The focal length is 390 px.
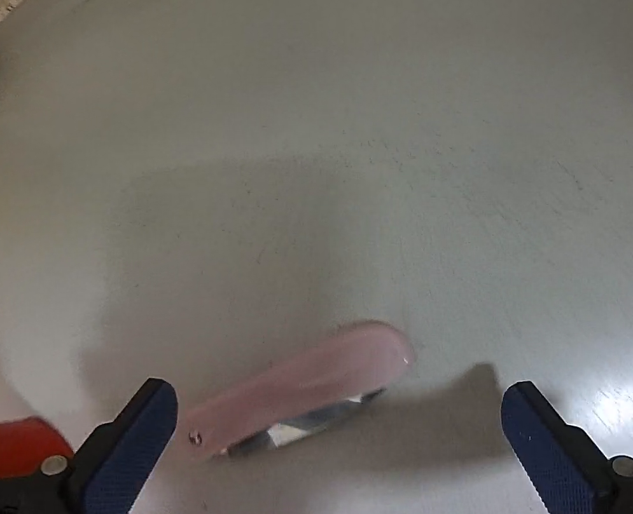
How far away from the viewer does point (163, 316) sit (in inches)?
6.28

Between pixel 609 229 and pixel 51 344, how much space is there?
272 mm

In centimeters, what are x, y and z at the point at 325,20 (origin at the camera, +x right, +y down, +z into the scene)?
(0.3, -11.3, 16.2)

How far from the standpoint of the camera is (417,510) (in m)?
0.121

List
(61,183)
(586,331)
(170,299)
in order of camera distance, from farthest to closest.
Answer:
(61,183) → (170,299) → (586,331)

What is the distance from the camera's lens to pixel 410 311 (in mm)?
134

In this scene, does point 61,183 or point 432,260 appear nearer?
point 432,260

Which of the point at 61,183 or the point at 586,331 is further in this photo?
the point at 61,183

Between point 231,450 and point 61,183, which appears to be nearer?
point 231,450

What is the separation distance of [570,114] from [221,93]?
0.155 meters

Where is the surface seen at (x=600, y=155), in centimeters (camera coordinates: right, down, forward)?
(11.2, -4.1, 12.2)

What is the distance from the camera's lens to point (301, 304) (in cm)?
14.4

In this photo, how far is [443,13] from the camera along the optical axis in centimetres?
14.8

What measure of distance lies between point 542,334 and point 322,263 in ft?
0.278

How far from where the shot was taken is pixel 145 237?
168mm

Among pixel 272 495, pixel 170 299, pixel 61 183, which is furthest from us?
pixel 61 183

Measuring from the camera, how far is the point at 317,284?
14.4cm

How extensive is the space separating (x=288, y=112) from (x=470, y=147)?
76 mm

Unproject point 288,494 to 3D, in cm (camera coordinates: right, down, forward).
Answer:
(-1.2, 9.4, 13.4)

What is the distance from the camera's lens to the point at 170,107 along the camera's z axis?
0.582 ft

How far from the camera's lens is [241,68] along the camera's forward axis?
16.9 cm

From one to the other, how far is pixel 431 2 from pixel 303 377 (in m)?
0.174

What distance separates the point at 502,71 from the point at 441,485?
0.543 feet
